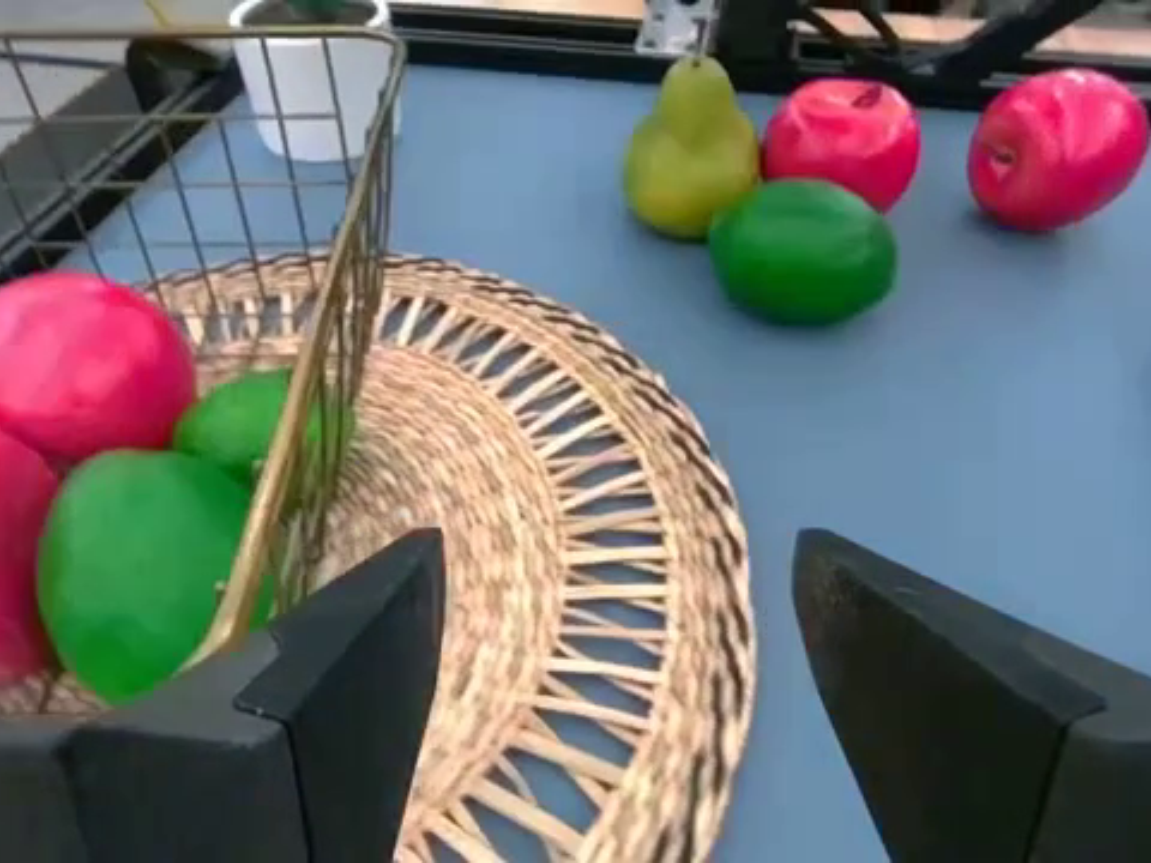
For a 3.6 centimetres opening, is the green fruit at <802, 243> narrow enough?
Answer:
No.
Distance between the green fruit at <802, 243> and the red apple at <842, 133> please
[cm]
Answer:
Approx. 8.8 centimetres.
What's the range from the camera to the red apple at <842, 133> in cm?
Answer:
Approx. 39.2 centimetres.
